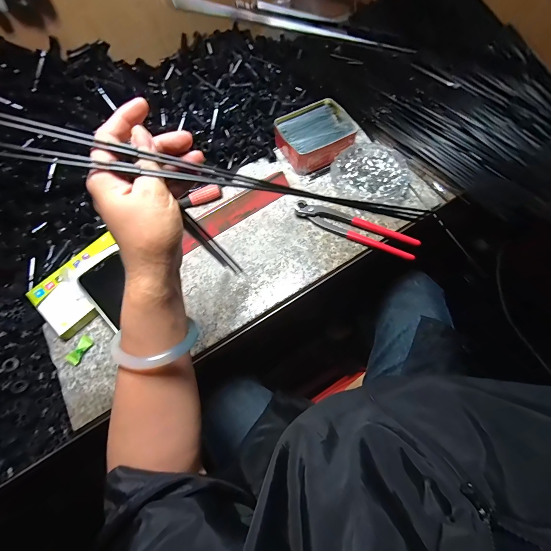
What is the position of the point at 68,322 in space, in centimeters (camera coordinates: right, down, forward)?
(-29.5, 6.7, 40.3)

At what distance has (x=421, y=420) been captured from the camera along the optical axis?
0.30 meters

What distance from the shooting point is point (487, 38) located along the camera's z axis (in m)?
0.55

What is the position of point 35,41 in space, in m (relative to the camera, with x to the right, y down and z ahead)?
(-0.425, -0.415, 0.501)

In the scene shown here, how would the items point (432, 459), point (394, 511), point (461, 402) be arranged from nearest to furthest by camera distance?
point (394, 511) → point (432, 459) → point (461, 402)

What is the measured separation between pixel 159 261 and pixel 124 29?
636 mm

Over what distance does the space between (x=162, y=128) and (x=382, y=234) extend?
0.44 metres

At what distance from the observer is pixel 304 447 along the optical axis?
0.29m

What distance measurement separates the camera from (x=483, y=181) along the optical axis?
1.625 ft

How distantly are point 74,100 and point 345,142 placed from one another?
491mm

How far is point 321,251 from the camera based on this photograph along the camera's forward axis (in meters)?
0.45

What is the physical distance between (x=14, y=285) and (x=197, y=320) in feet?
1.00

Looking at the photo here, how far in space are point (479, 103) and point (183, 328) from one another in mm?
663

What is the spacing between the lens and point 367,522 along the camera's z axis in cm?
19.0

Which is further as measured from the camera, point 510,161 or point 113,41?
point 113,41

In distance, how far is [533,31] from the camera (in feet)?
1.78

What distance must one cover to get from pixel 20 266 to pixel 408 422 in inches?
22.61

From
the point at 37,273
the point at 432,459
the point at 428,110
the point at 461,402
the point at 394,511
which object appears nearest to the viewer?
the point at 394,511

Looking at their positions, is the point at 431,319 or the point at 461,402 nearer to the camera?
the point at 461,402

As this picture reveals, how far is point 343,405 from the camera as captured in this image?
1.354ft

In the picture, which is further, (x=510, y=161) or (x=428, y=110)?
(x=428, y=110)

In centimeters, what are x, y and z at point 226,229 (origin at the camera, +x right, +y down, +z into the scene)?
(-8.1, -7.7, 47.2)

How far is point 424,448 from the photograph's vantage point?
0.24 meters
